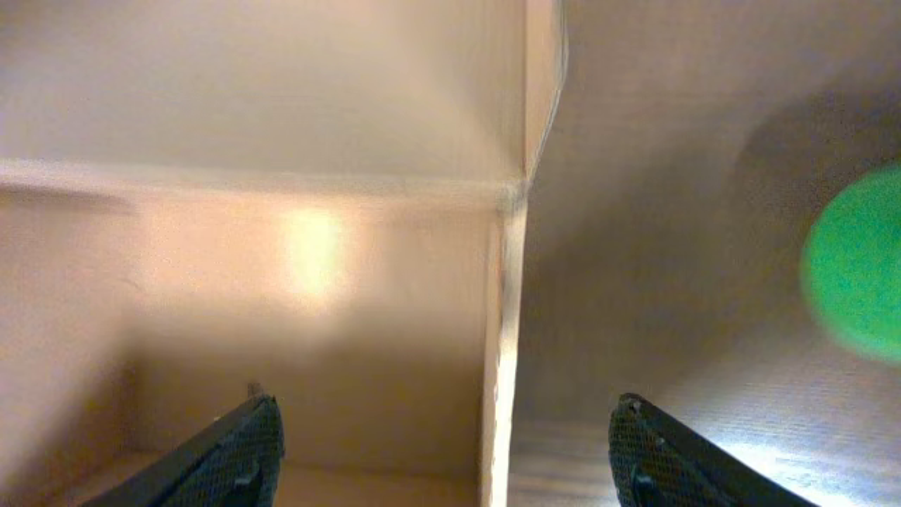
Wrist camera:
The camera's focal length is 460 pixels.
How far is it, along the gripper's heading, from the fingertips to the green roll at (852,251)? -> 10.5 centimetres.
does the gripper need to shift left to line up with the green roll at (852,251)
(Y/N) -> N.
